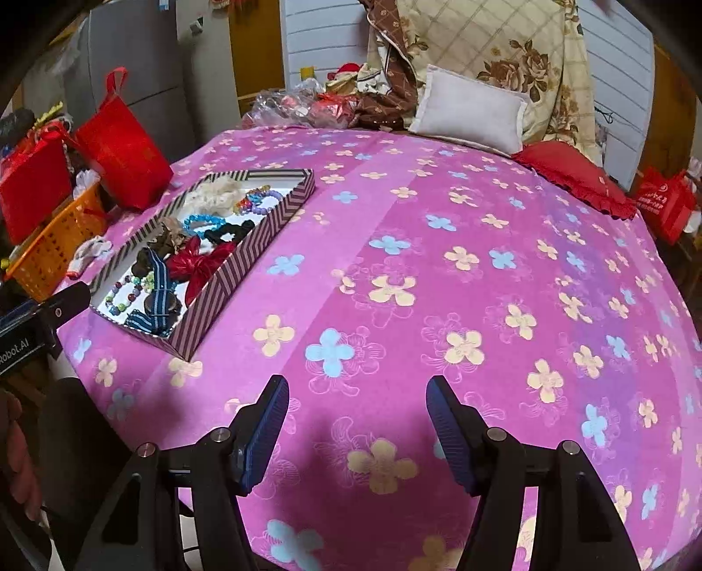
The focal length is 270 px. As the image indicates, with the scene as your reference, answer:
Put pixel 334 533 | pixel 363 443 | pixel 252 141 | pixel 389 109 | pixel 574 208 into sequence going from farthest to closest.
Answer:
pixel 389 109 → pixel 252 141 → pixel 574 208 → pixel 363 443 → pixel 334 533

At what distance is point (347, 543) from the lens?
122 mm

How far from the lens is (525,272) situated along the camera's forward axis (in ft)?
0.891

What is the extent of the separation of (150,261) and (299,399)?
0.900 feet

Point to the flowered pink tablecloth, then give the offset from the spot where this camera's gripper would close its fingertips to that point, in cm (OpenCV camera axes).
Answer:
(438,272), offset (8.9, -7.7, 14.1)

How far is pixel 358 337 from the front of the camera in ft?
0.728

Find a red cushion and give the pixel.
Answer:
(575, 175)

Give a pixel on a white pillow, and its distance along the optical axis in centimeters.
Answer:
(469, 110), 68.4 centimeters

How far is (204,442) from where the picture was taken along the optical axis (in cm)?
6.7

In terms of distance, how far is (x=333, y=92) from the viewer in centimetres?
82.7

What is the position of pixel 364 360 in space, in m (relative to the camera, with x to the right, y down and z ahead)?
(0.009, 0.038, 0.208)

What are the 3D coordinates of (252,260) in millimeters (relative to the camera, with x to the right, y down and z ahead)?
(-110, -56, 278)

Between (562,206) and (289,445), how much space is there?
62.4 centimetres

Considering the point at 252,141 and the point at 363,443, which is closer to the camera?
the point at 363,443

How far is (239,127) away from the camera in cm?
86.5

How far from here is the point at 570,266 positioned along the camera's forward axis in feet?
0.925

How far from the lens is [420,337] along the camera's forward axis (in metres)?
0.220

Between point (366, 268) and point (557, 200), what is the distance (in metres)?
0.500

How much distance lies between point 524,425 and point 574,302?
180 mm

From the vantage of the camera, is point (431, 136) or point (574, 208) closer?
point (574, 208)
